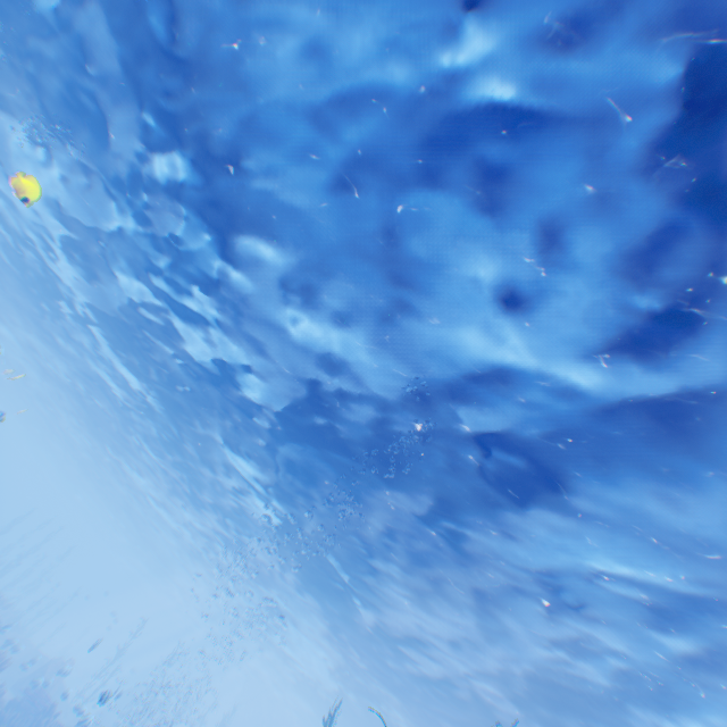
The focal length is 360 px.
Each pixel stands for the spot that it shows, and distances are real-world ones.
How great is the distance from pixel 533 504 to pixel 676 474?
10.3 ft

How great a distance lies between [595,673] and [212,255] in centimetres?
1721

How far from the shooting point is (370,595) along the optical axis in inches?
670

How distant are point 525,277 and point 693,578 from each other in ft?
24.5

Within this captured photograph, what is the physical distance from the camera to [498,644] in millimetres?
13133

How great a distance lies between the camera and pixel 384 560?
14.7 m

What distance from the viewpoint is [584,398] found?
714cm

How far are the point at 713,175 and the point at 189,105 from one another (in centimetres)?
1053

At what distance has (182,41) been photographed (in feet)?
26.7

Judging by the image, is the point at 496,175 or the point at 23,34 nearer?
the point at 496,175

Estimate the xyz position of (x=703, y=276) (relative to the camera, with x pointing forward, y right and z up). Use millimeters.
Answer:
(5332, 4990, 1275)

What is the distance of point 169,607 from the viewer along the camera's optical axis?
67750 millimetres

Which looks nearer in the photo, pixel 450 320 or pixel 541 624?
pixel 450 320

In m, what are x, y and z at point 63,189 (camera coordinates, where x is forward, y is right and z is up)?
(14.22, -11.75, 6.82)

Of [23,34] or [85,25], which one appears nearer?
[85,25]

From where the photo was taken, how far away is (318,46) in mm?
6656

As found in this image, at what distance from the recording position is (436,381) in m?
8.89

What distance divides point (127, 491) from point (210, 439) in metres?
25.5

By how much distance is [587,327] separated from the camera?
6.50m

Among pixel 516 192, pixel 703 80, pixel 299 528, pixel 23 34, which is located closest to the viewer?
pixel 703 80

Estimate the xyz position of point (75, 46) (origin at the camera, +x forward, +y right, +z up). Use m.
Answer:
(10.05, -7.96, 8.78)

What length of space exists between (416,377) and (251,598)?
1179 inches

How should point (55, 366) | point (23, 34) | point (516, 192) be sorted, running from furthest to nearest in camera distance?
point (55, 366), point (23, 34), point (516, 192)
